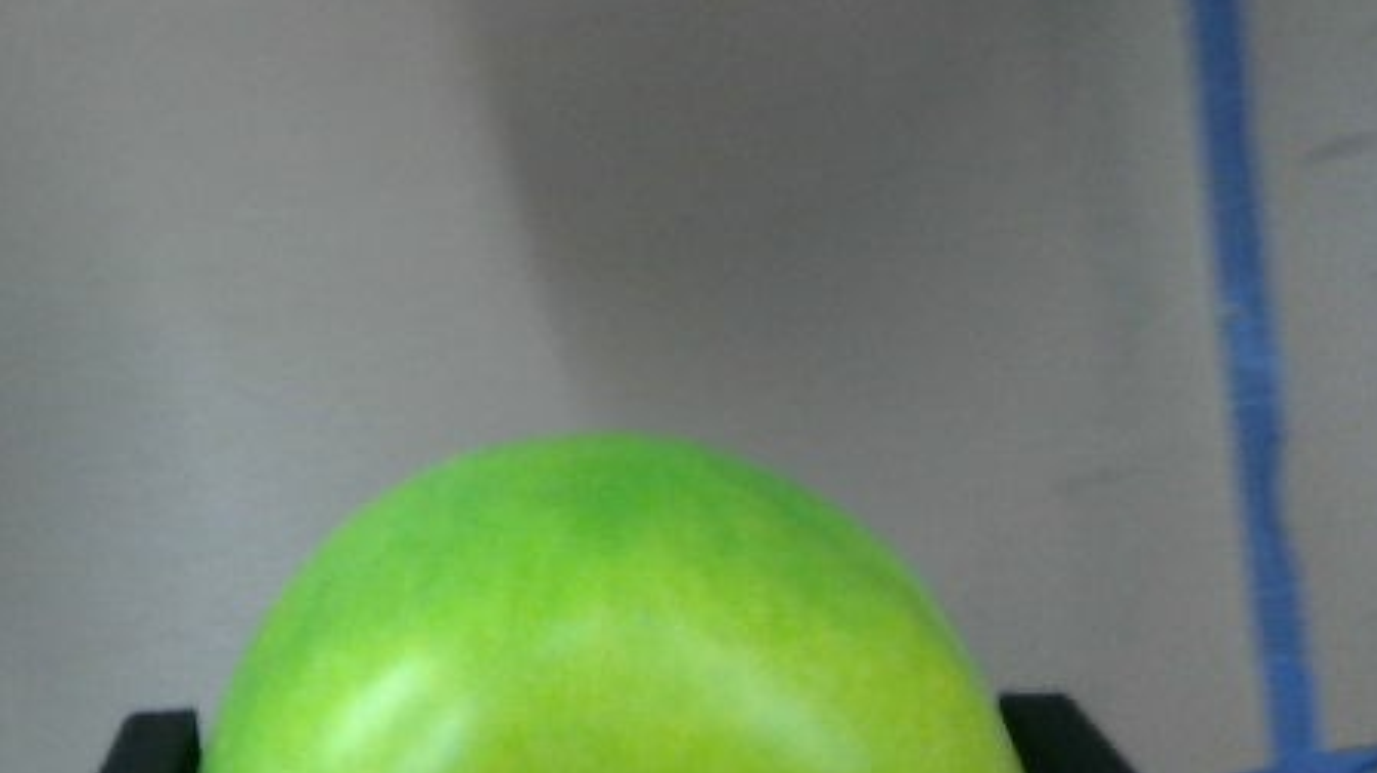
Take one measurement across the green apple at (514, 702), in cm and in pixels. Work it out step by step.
Real size: about 7.6 cm
Edges: (225, 702), (992, 702)
Apparent size = 992 - 225 = 767 px
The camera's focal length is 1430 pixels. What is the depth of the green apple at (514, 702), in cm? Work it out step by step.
Depth = focal length * real size / apparent size = 1430 * 7.6 / 767 = 14.2 cm
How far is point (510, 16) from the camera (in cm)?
24.5
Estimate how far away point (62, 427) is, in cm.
25.3
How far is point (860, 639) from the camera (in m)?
0.14
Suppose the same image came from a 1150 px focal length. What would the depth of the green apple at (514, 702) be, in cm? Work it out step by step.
Depth = focal length * real size / apparent size = 1150 * 7.6 / 767 = 11.4 cm
